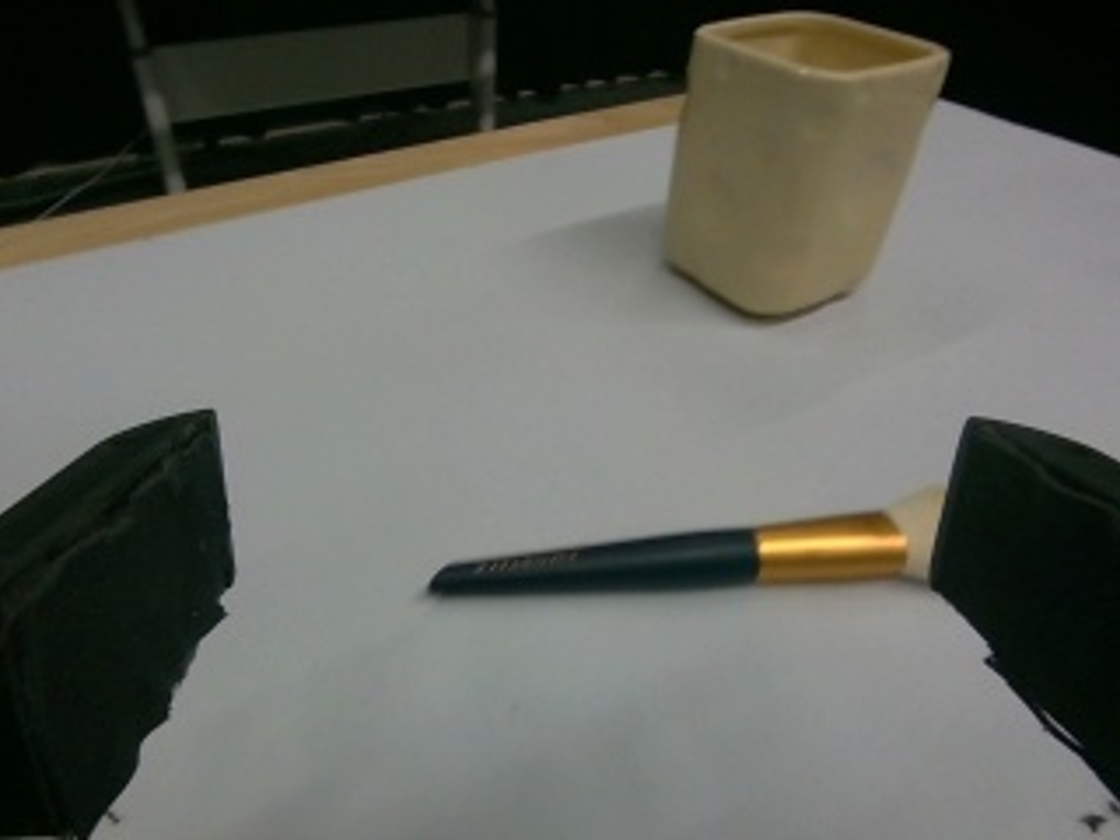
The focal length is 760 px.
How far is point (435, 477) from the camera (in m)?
0.269
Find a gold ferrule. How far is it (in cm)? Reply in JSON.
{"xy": [848, 547], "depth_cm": 23.1}
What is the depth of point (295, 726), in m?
0.198
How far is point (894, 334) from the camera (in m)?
0.349
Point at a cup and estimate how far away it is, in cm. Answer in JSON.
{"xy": [813, 85], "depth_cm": 28.1}
